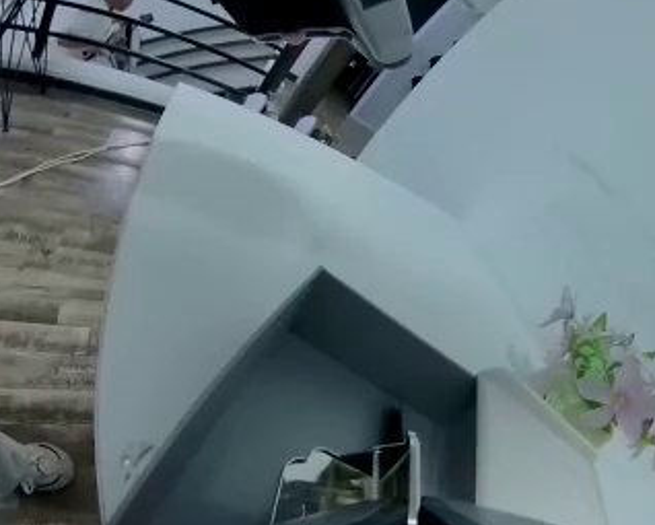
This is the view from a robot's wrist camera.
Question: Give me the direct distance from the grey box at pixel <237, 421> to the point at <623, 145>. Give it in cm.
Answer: approx. 73.5 cm

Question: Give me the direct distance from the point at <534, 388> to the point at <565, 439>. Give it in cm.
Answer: approx. 13.6 cm

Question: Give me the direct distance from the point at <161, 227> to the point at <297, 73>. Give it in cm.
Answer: approx. 416.7 cm

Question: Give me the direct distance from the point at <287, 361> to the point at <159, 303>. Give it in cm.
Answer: approx. 8.2 cm

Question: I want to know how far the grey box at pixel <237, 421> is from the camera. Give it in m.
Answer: approx. 0.149 m

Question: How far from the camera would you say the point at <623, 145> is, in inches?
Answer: approx. 17.1 in

